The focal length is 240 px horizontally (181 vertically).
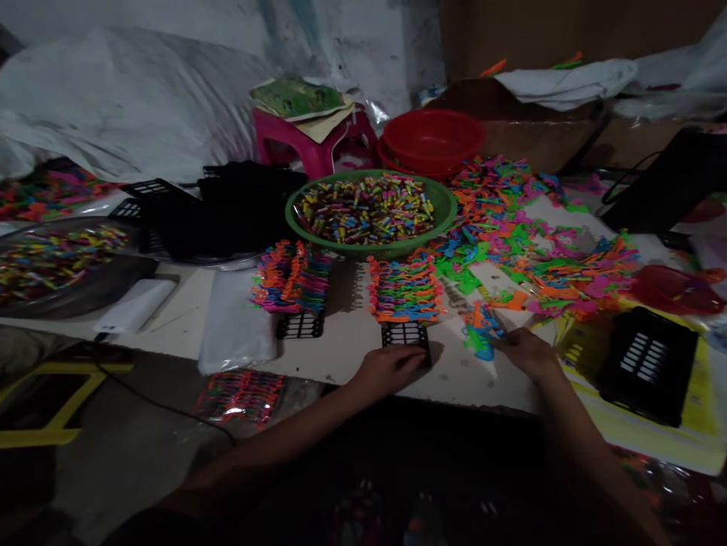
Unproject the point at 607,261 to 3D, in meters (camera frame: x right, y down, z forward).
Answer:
(0.506, -0.030, 0.449)

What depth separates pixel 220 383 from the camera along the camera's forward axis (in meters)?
0.823

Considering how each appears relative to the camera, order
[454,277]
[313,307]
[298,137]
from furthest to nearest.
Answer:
[298,137] > [454,277] > [313,307]

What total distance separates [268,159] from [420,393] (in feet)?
2.864

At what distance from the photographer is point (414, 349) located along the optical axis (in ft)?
1.110

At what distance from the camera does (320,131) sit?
55.2 cm

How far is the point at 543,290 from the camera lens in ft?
1.495

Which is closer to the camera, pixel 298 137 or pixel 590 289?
pixel 590 289

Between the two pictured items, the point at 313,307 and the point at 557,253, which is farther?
the point at 557,253

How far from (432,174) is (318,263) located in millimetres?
420

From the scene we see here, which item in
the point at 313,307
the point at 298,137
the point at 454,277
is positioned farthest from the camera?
the point at 298,137

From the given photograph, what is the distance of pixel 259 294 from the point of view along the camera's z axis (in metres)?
0.380

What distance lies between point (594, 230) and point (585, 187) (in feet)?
0.849

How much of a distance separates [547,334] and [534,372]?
0.155 metres

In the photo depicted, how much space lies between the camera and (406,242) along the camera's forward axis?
1.476 ft

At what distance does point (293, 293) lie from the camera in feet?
1.274

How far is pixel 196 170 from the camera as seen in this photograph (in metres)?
0.662

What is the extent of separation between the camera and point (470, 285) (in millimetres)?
489

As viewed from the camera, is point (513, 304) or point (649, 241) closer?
point (513, 304)

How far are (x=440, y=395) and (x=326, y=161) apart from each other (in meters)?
0.716

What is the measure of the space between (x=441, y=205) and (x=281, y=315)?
1.518ft

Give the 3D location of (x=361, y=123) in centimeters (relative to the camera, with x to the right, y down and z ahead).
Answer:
(-0.3, -51.8, 63.4)

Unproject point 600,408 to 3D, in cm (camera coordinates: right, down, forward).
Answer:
(36.1, 27.4, 33.0)
